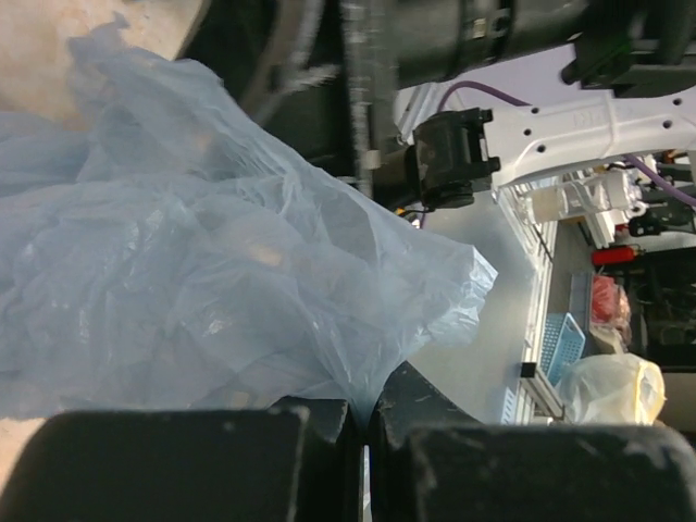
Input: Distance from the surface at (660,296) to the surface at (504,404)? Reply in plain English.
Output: Looks like 134.1 inches.
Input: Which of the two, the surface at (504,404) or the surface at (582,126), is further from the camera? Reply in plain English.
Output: The surface at (504,404), by depth.
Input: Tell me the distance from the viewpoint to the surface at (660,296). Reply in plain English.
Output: Roughly 134.8 inches.
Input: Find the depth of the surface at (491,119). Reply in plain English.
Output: 16.9 inches from the camera.
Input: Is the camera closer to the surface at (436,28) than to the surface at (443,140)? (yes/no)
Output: yes
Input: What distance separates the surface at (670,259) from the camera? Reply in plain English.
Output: About 132.5 inches from the camera.
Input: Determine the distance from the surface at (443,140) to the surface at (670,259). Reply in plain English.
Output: ~146.7 inches
